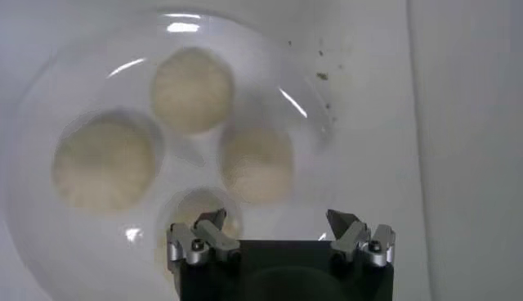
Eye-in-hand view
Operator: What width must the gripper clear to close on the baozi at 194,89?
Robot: 8.2 cm
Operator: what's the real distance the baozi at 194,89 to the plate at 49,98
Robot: 12.5 cm
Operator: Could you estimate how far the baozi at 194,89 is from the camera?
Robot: 27.7 cm
